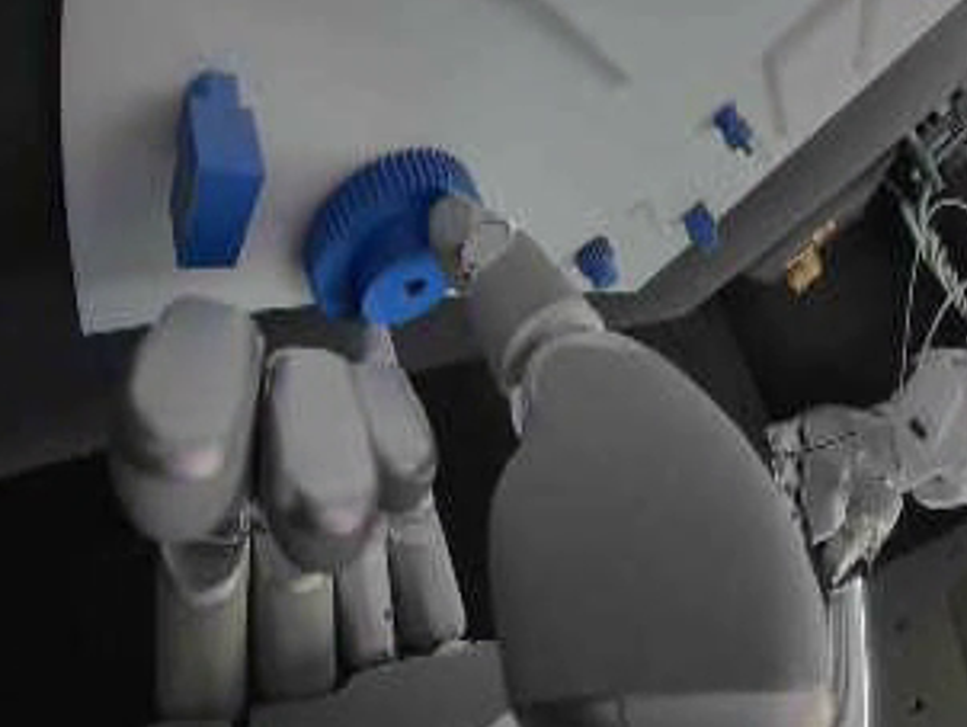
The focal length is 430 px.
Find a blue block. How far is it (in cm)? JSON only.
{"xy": [212, 161], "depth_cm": 6.0}
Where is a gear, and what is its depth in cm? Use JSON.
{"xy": [392, 238], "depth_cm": 11.8}
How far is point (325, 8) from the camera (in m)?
0.068
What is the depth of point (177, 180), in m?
0.070
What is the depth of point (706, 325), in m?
1.923
